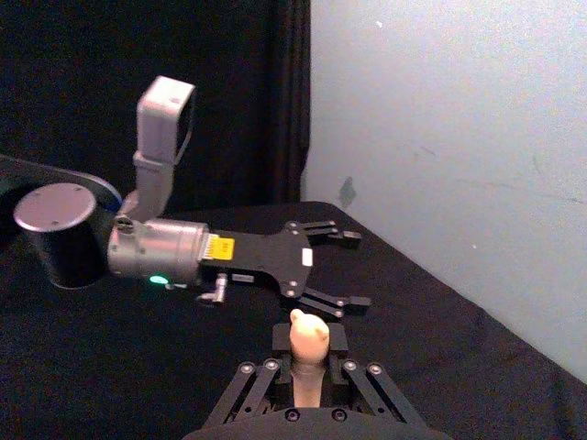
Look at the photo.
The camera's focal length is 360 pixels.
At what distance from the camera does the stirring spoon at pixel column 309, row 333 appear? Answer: About 14.3 cm
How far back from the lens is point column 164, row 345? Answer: About 40.5 cm
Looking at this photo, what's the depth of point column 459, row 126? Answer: About 49.3 cm
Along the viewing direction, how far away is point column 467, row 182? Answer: About 49.2 cm
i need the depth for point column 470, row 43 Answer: About 46.1 cm
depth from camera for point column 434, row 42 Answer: About 51.6 cm
